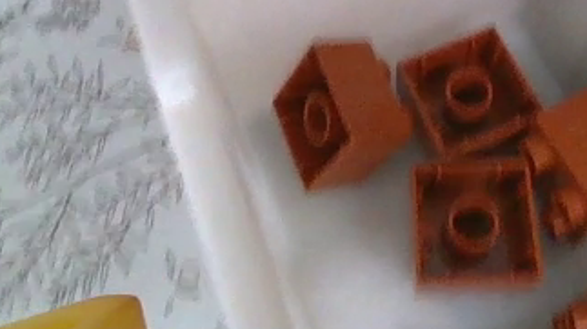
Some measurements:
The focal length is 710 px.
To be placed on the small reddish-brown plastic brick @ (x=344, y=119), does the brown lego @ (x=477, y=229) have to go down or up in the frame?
up
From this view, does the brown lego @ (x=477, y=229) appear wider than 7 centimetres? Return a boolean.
False
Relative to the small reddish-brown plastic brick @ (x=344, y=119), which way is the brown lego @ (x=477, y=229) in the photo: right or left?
right
